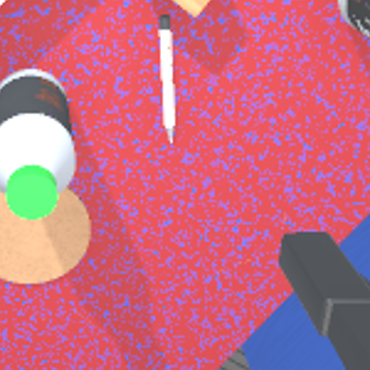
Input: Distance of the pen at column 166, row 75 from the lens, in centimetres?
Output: 56.2 centimetres.
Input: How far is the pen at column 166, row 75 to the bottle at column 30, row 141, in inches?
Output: 5.9 inches.
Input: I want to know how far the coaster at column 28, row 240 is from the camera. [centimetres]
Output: 60.8 centimetres.
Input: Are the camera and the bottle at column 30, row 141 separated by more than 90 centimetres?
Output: Nope.
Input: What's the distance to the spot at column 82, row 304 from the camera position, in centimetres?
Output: 65.2 centimetres.
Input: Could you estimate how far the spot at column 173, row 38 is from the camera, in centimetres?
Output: 55.9 centimetres.
